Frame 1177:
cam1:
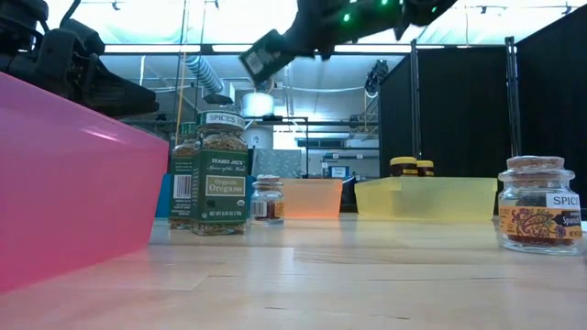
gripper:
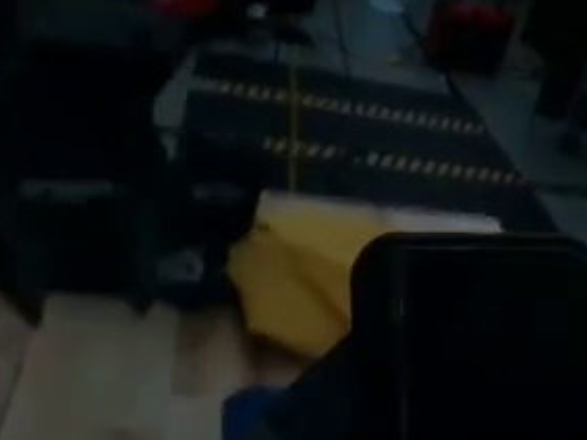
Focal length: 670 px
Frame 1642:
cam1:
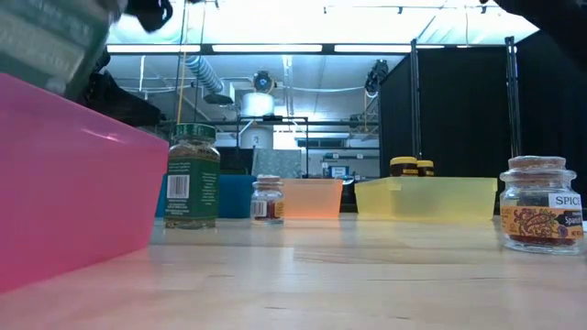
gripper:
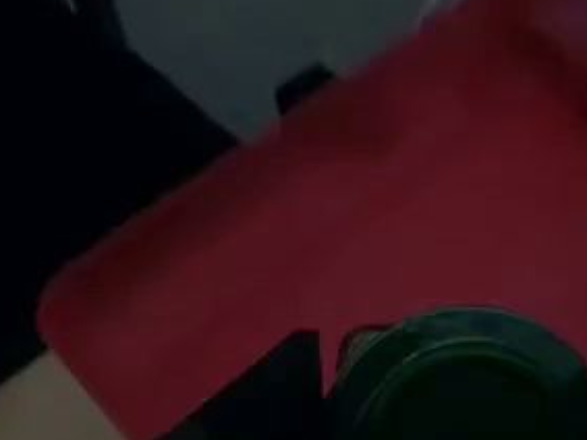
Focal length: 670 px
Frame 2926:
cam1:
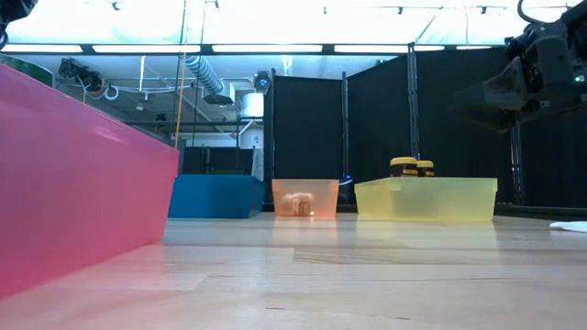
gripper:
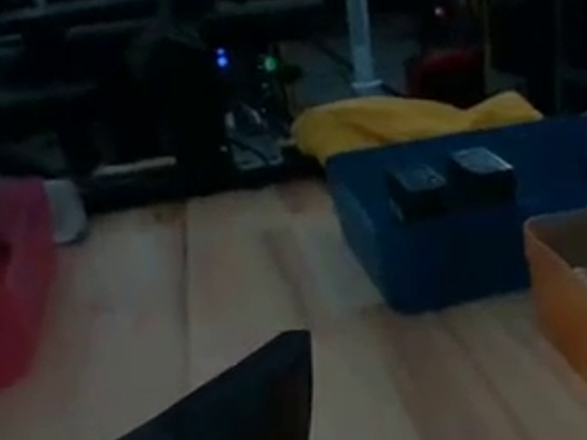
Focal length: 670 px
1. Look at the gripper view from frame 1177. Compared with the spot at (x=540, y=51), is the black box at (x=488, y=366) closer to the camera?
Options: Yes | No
Yes
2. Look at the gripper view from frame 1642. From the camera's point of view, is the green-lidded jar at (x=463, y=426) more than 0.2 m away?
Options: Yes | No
No
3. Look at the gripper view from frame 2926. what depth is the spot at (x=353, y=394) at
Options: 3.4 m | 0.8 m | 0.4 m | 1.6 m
0.4 m
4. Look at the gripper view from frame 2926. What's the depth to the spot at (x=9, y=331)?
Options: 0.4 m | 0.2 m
0.4 m
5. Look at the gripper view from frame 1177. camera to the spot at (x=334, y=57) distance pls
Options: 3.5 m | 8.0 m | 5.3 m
3.5 m
